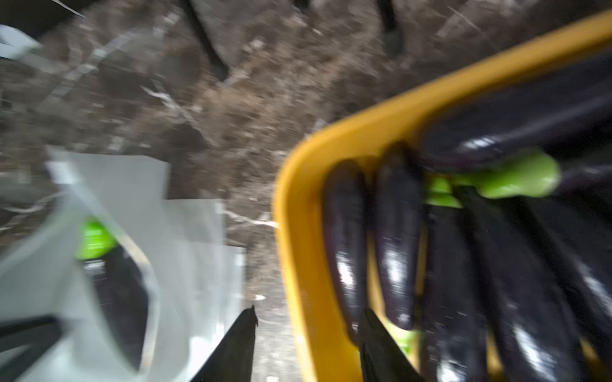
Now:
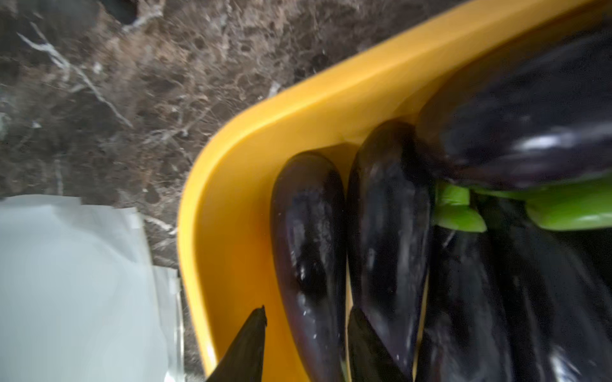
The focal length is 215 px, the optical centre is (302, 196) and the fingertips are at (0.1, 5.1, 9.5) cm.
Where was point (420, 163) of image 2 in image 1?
[415, 166]
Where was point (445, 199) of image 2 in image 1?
[433, 188]
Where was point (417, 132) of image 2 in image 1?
[413, 145]
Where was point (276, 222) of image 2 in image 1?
[326, 205]
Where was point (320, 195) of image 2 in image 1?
[354, 187]
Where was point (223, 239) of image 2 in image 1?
[297, 215]
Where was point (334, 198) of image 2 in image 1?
[362, 189]
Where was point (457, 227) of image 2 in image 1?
[443, 204]
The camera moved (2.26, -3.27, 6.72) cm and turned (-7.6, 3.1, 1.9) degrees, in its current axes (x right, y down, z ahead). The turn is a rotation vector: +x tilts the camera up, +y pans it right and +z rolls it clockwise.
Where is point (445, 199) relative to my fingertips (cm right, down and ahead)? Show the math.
Match in image 1: (433, 188)
Lens distortion: small
Corrected for the turn = (433, 188) rotated by (7.6, -3.1, -1.9) degrees = (419, 156)
Parallax in y = 156 - 199 = -43 px
Pixels from centre = 156 - 196 = -40 px
Depth = (focal length * move down - pixels from centre * move ahead) / parallax = (215 * (-3.27) - (-40) * 6.72) / (-43) = (-703.05 - (-268.8)) / (-43) = -434.25 / (-43) = 10.1 cm
Right of the camera = (x - centre x) * depth / focal length = (445 - 302) * 10.1 / 215 = 6.7 cm
Down from the camera = (y - centre y) * depth / focal length = (199 - 196) * 10.1 / 215 = 0.1 cm
Offset = (right, down, depth) - fingertips = (6.7, 0.1, 10.1) - (0.1, 5.1, 9.5) = (6.6, -5.0, 0.6) cm
If I closed now, would that point be between the fingertips? no
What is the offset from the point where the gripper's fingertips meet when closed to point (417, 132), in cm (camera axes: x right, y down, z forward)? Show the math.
Match in image 1: (413, 145)
Lens distortion: small, but non-square pixels can throw off triangulation
Depth ~ 8.3 cm
Right of the camera ~ 4.5 cm
Down from the camera ~ -2.3 cm
Offset = (right, down, depth) - fingertips = (4.5, -2.3, 8.3) - (0.1, 5.1, 9.5) = (4.4, -7.4, -1.2) cm
If I closed now, would that point be between the fingertips? no
